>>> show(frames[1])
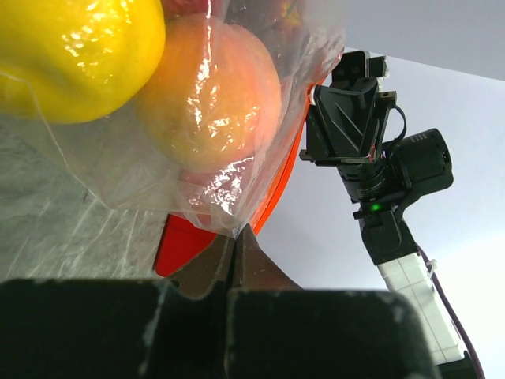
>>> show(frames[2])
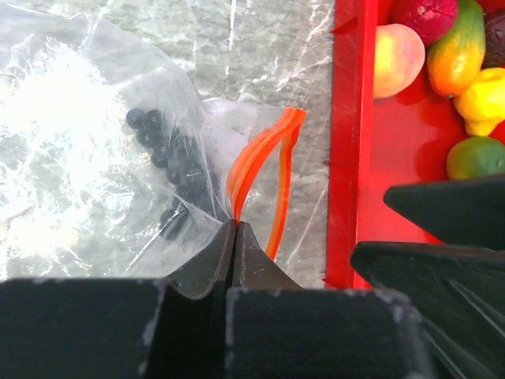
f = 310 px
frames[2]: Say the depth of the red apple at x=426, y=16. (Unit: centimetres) 32.9 cm
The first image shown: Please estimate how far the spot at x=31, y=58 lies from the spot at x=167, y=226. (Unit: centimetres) 28.5 cm
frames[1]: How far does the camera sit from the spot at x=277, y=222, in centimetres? 84.5 cm
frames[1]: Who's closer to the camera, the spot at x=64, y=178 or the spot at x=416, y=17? the spot at x=64, y=178
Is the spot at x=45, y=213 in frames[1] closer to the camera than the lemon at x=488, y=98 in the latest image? yes
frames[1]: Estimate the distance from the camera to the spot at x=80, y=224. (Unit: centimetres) 22.0 cm
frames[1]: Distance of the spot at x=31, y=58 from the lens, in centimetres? 9.2 cm
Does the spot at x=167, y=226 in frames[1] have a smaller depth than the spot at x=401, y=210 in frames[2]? no
